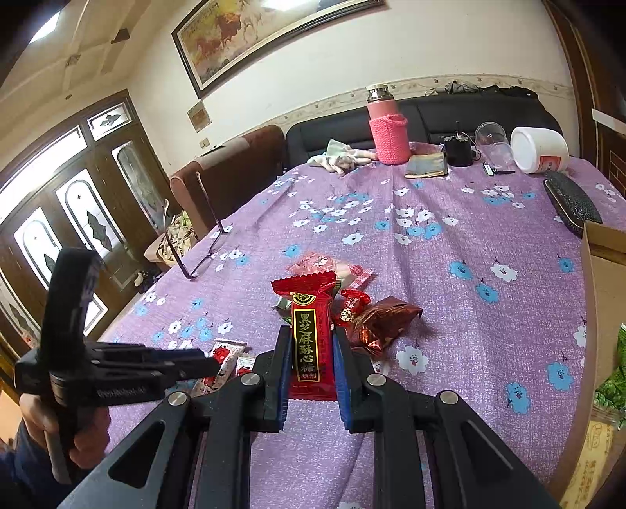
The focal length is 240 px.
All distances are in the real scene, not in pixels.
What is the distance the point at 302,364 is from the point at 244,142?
1724 millimetres

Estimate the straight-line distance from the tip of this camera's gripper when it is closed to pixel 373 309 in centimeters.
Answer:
6.2

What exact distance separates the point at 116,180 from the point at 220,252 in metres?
2.983

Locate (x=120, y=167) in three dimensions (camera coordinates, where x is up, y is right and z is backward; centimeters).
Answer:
(129.3, -236.9, -211.3)

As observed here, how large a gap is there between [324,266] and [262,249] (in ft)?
0.507

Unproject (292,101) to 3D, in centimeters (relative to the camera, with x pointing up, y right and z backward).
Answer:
(132.3, -13.1, -154.7)

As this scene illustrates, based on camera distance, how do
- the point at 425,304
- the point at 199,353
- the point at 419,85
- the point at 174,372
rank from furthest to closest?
the point at 419,85 > the point at 199,353 > the point at 425,304 > the point at 174,372

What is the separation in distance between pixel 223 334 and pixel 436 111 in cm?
146.5

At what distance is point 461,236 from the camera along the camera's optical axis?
8.92 inches

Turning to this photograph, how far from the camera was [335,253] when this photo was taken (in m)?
0.291

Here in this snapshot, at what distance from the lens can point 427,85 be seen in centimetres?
104.3

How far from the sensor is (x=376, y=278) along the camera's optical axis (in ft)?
0.766

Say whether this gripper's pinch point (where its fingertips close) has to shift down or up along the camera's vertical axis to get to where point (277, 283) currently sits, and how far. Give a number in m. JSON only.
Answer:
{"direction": "up", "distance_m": 0.029}

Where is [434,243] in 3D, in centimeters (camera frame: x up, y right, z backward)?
(2.8, 13.1, -22.6)

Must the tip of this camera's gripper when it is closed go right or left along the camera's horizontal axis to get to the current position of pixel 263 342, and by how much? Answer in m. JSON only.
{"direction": "left", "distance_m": 0.045}

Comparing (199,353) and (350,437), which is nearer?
(350,437)

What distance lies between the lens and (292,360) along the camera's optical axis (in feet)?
0.341

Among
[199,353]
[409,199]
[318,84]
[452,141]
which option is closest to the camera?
[199,353]

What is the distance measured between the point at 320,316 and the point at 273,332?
0.411 ft

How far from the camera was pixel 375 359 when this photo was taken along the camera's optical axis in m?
0.167

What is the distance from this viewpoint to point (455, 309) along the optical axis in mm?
167

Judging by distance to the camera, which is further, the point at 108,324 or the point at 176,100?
the point at 108,324

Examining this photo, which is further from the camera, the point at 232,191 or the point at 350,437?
the point at 232,191

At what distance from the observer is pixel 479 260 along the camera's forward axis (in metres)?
0.194

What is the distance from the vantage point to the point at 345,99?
1370 millimetres

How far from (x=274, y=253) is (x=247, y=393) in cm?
29.0

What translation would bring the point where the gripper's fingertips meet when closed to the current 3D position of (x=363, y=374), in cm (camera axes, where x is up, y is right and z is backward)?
(-0.3, 1.9, 4.7)
